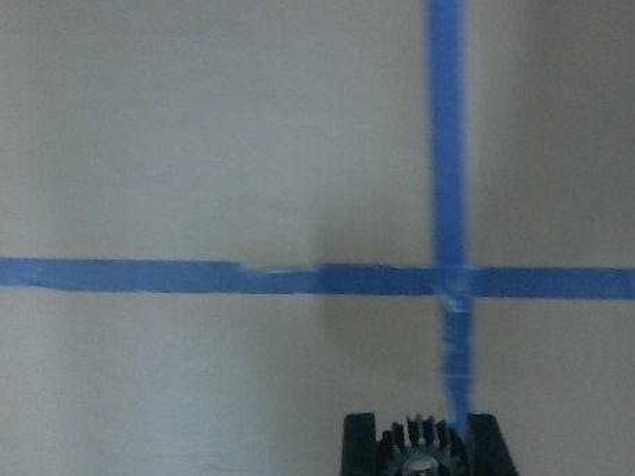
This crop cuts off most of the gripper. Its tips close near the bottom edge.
Determine how far the end effector tips are from the gear. I need it in cm. Return JSON.
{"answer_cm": 2.5}

